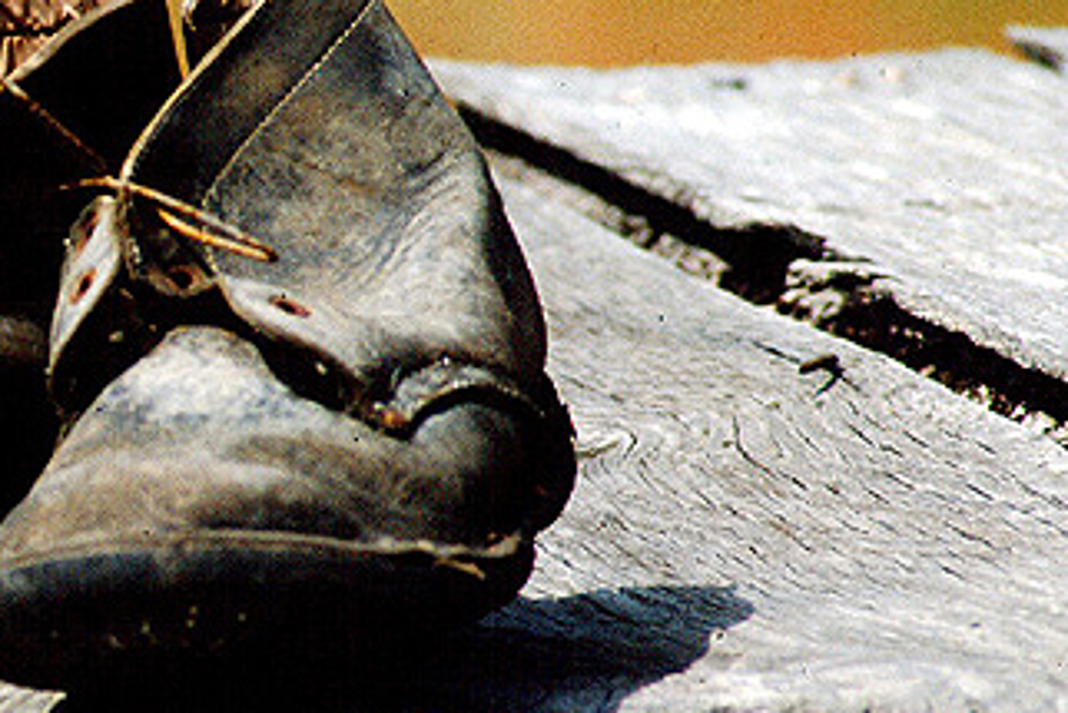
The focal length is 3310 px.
How far does the pair of boots at column 77, row 359 sit from the weathered boot at column 280, row 356? Tell me briefly. Around 4.8 centimeters, point to point.
